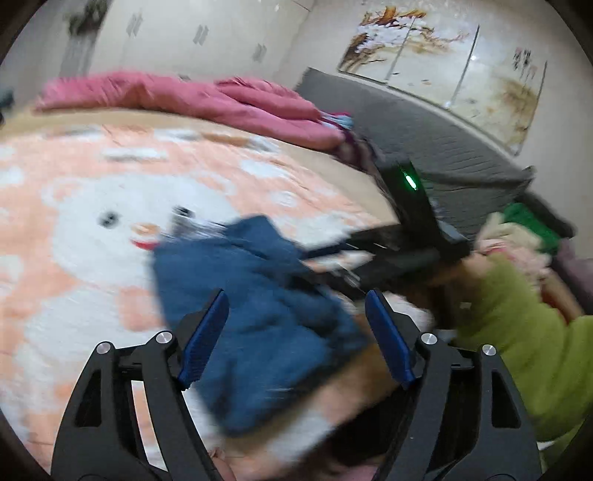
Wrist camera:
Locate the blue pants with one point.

(259, 307)

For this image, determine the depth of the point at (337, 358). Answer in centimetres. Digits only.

20.3

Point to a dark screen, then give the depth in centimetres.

Dark screen not found

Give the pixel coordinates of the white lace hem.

Not in frame

